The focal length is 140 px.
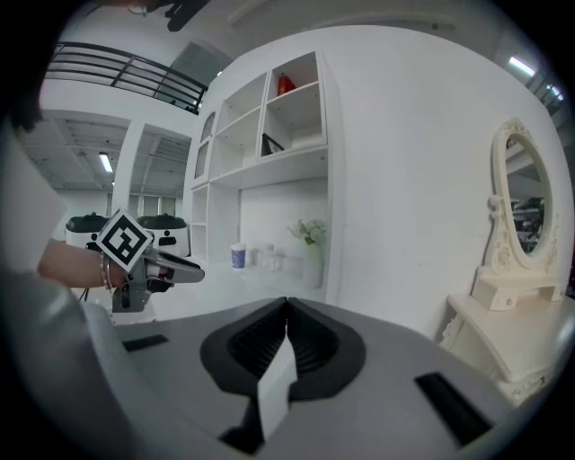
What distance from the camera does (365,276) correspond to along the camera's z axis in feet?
1.750

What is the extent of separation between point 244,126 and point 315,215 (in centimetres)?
64.8

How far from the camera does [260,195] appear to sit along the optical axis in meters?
0.826

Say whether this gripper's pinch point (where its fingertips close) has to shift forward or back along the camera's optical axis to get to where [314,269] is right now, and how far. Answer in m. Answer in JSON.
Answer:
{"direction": "forward", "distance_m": 0.398}

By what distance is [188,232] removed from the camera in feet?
4.798

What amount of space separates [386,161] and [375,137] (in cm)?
12.5

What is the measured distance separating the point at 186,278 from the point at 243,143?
0.932 meters

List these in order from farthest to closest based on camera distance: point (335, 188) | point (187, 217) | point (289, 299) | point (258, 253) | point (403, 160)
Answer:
1. point (187, 217)
2. point (258, 253)
3. point (403, 160)
4. point (335, 188)
5. point (289, 299)

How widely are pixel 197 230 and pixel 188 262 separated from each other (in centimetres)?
82.1

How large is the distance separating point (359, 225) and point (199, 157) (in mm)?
1110

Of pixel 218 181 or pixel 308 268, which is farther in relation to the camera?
pixel 218 181

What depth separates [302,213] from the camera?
685mm

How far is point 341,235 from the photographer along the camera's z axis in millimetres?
533

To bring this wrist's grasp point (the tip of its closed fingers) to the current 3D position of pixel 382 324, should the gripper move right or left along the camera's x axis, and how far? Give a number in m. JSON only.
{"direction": "right", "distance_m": 0.060}

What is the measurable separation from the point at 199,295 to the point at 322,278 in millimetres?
475

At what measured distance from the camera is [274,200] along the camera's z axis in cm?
77.3

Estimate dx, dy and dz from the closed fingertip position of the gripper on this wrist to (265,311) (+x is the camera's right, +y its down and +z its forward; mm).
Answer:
(-10, 2, -23)

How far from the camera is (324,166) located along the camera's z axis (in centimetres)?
49.8

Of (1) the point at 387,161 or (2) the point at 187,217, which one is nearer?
(1) the point at 387,161

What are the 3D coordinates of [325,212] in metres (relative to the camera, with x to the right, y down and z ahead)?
(0.168, -0.090, 0.622)

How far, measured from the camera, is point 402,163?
1.418 feet

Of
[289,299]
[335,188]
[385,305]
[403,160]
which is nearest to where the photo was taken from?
[289,299]

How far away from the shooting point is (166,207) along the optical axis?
4538mm

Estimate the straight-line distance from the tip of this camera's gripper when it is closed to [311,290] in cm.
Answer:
44.0

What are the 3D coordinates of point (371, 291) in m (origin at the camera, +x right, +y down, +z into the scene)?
(0.361, 0.267, 0.519)

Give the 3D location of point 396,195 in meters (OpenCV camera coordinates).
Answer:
(0.435, -0.148, 0.458)
